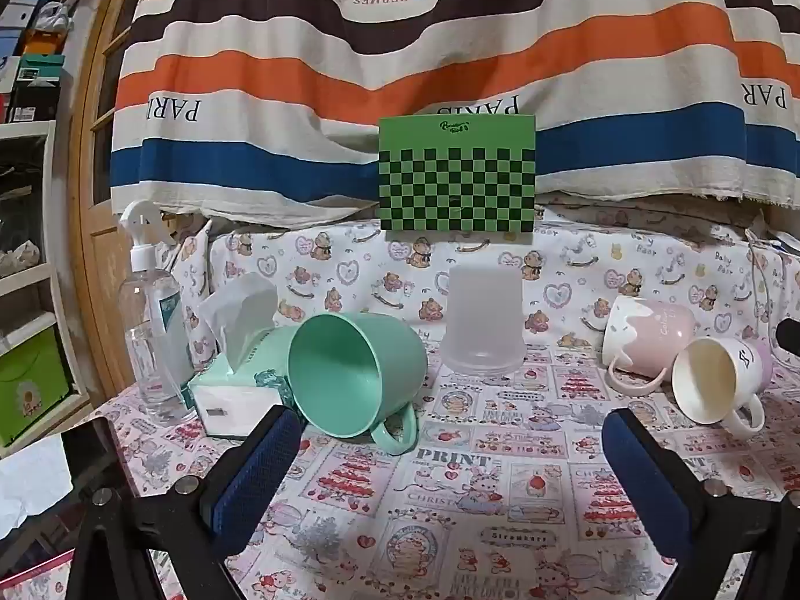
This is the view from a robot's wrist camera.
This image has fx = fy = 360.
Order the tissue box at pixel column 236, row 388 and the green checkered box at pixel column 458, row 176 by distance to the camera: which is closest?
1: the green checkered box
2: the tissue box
2
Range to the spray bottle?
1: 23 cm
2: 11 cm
1
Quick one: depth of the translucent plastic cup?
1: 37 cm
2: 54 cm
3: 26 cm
1
